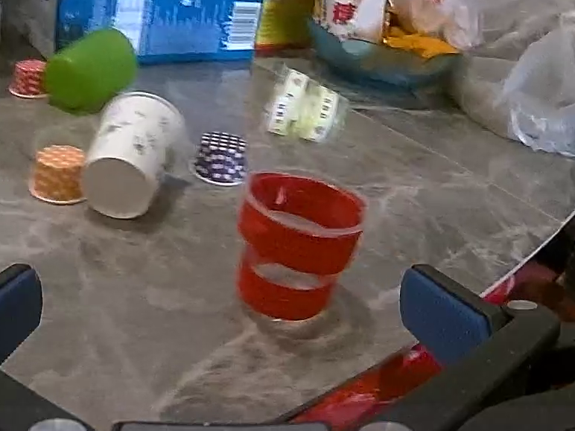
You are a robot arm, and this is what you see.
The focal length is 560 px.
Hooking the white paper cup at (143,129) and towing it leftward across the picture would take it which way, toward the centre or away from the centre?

away from the centre

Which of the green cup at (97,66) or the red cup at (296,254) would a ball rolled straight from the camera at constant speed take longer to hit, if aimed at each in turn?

the green cup

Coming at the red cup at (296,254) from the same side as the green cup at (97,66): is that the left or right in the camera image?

left

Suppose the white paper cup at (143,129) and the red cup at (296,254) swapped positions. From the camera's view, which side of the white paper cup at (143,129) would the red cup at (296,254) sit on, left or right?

left

